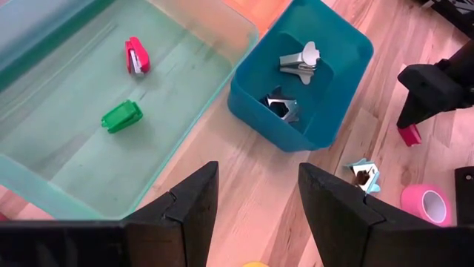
Question: Which word, left or right, makes 'the pink tape at <425, 203> is not to the ___ of the gripper' false from the camera's view?
[1] left
[2] right
Answer: [2]

Question: Which sideways error, right or left from the camera's view, does the gripper have when the pink tape at <425, 203> is the reference?
[1] left
[2] right
Answer: [1]

